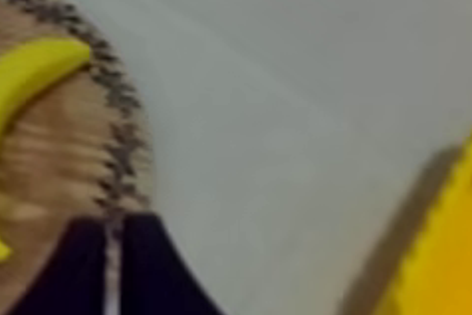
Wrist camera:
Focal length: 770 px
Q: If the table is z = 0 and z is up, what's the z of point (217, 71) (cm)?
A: 0.0 cm
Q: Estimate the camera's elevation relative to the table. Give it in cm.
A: 42.0 cm
